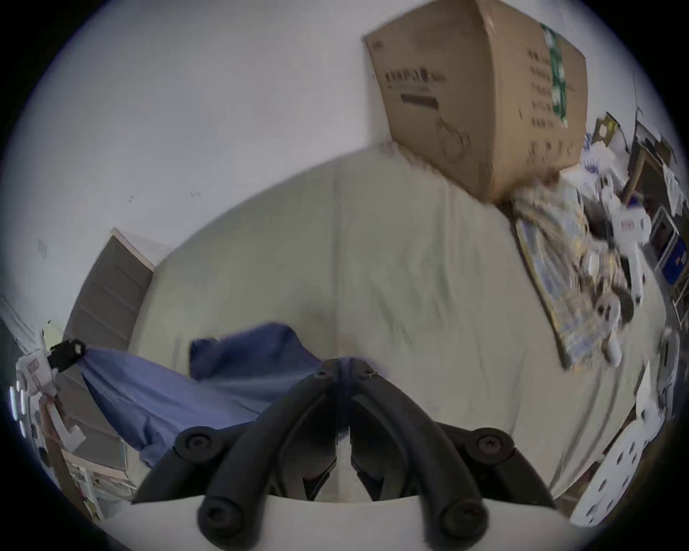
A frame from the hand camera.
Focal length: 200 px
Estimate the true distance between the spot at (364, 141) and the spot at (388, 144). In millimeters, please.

About 106mm.

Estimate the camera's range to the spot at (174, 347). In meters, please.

I'd say 0.439m.

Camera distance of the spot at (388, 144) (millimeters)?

I'd say 743mm.

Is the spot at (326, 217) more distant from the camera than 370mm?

yes

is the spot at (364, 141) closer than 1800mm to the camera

yes

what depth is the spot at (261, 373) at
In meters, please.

Somewhere near 0.325m.

